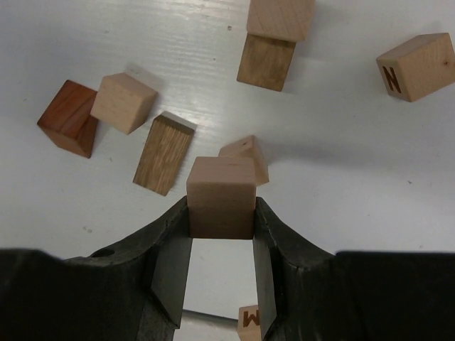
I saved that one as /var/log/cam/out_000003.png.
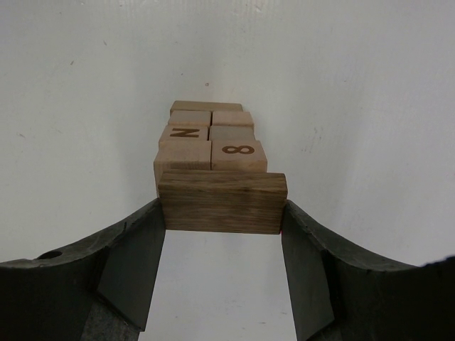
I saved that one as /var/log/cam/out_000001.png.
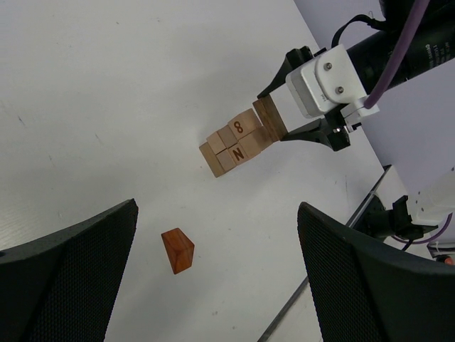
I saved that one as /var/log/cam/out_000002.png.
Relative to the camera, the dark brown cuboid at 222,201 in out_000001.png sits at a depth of fourteen centimetres.
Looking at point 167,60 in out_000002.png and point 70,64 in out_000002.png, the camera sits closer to point 70,64 in out_000002.png.
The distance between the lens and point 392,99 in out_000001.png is twenty-six centimetres.
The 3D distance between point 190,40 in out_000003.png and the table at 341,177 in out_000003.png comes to sixteen centimetres.
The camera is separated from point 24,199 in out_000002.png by thirty-one centimetres.
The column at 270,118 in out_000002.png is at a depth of thirty-seven centimetres.
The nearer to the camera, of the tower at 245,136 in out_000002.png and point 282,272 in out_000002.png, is the tower at 245,136 in out_000002.png.
